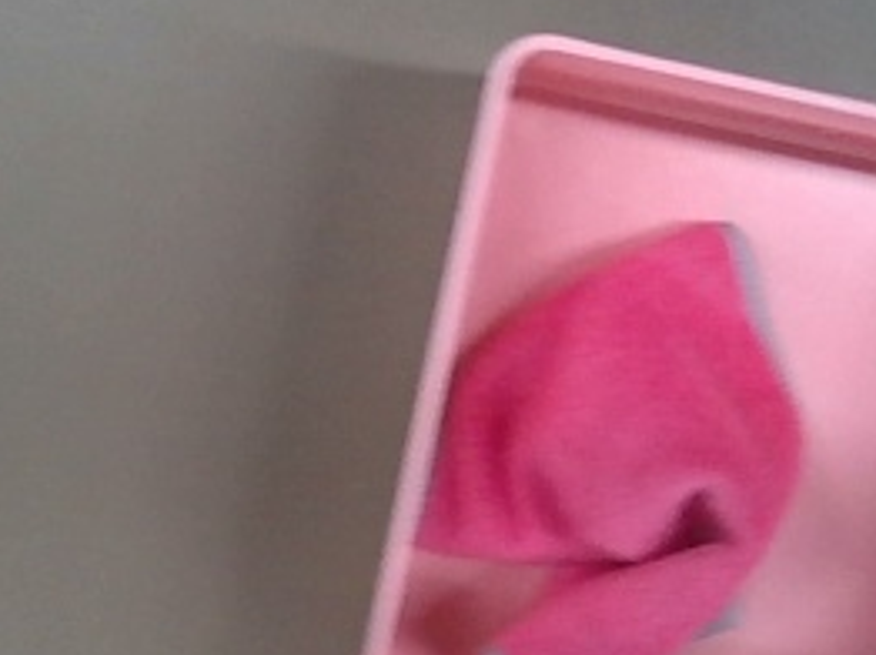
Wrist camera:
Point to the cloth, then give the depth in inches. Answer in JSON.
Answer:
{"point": [623, 492], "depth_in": 17}
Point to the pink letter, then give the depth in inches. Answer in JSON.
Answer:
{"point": null, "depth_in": null}
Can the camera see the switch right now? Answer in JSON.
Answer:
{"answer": false}
